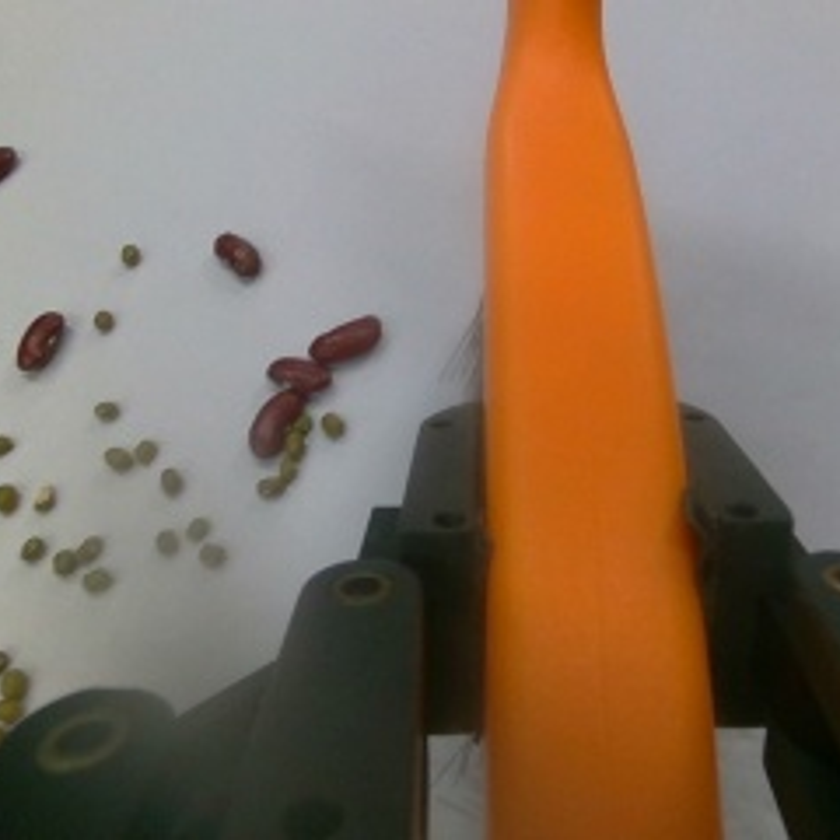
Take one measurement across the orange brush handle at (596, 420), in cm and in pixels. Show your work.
Actual size ≈ 2.1 cm
Endpoints: (489, 424), (678, 417)
Size in pixels = √((678 − 489)² + (424 − 417)²) = 189 px
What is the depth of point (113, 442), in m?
0.167
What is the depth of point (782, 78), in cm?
21.6
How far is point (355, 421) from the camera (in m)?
0.167
